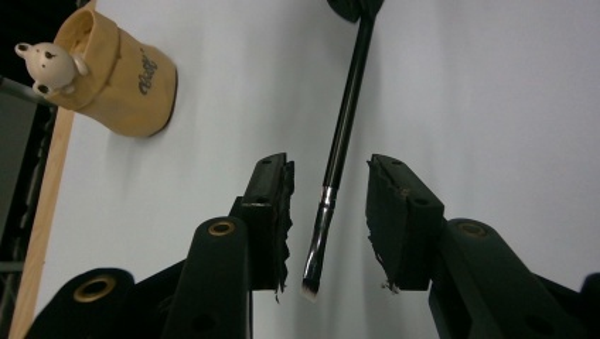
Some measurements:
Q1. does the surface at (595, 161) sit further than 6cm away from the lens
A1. yes

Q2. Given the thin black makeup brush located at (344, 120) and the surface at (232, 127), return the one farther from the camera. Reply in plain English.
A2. That would be the surface at (232, 127).

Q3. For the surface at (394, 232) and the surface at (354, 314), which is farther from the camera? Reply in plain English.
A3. The surface at (354, 314) is more distant.

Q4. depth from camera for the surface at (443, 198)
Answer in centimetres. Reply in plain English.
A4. Roughly 15.3cm from the viewpoint.

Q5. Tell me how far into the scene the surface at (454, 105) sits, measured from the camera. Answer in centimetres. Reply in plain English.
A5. 16.0cm.

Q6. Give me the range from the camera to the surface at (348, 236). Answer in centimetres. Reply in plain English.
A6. Depth: 17.1cm.

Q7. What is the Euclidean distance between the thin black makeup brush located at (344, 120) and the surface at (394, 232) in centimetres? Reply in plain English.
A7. Roughly 4.7cm.

